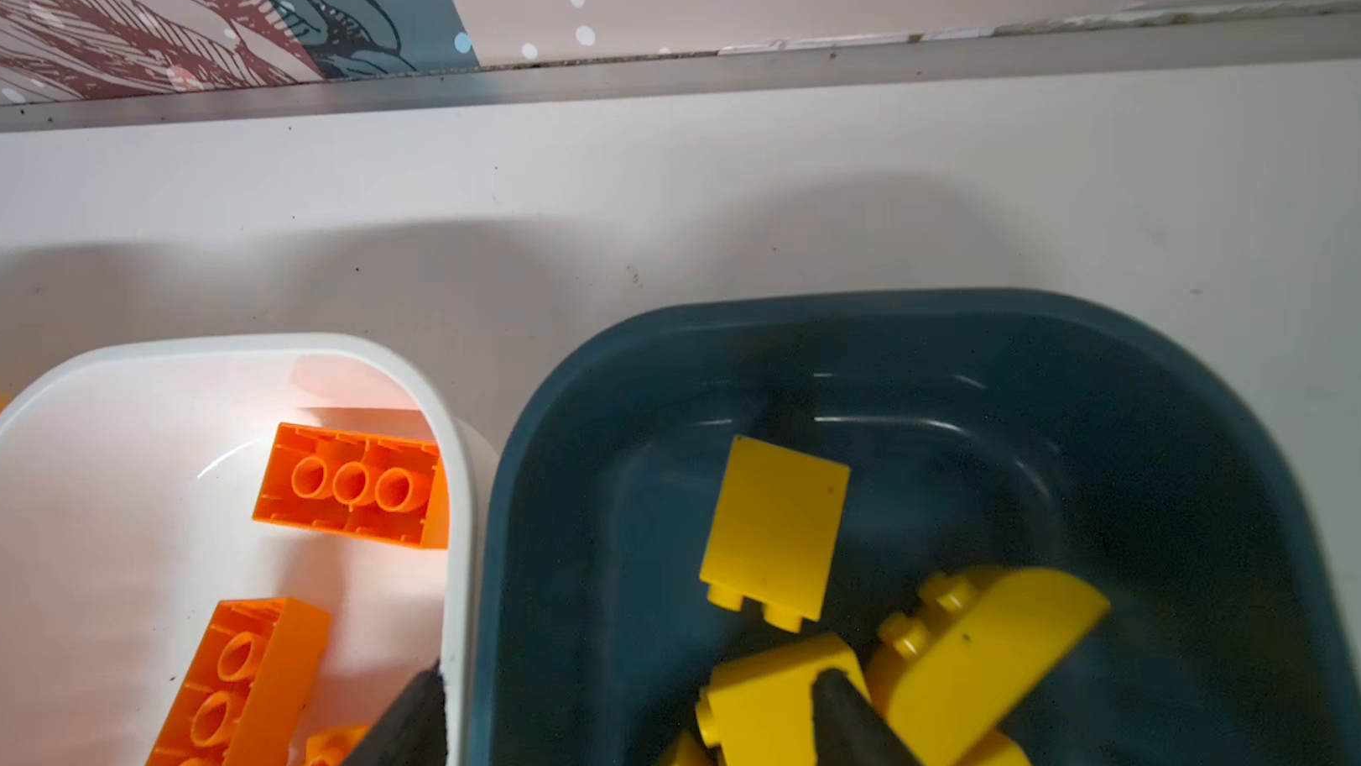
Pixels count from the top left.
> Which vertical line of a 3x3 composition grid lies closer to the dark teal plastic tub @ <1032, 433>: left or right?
right
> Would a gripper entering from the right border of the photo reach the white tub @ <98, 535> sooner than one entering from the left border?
no
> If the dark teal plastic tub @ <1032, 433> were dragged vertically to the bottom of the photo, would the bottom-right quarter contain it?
yes
